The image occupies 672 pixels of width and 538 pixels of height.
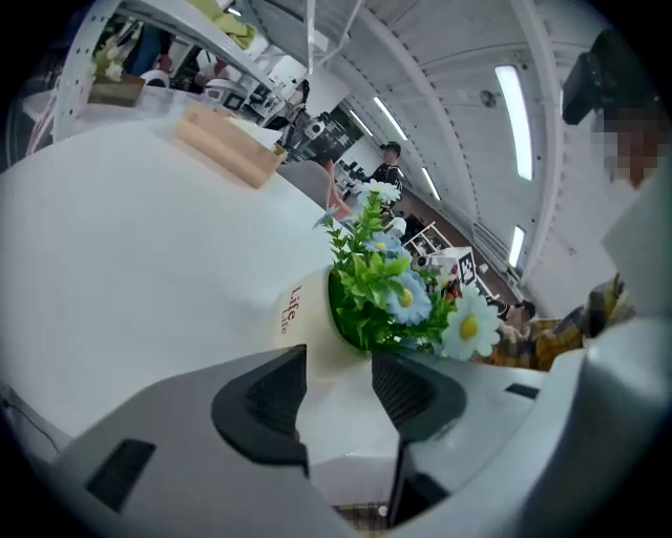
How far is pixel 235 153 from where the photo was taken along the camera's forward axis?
0.779 feet

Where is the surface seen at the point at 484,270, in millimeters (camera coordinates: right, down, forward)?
(3638, 37, 3162)

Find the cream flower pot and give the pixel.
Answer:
(303, 315)

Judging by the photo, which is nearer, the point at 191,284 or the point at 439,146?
the point at 191,284

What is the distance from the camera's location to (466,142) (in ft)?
6.141

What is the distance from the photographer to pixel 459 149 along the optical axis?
2.158m

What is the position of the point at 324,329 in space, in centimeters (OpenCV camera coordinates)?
(-1.1, 4.8, 12.2)

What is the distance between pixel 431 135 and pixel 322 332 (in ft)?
14.429

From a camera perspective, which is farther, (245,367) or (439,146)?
(439,146)

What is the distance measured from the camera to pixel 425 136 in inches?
109.95

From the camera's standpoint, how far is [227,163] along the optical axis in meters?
0.243

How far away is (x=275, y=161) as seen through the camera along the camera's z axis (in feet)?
0.938

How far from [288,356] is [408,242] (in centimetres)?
555.0

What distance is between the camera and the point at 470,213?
3.321 metres

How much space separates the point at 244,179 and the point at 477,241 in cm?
538.0

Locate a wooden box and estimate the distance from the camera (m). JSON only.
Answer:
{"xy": [226, 147], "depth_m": 0.225}

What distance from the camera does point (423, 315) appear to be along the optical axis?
104 mm

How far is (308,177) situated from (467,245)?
197.24 inches
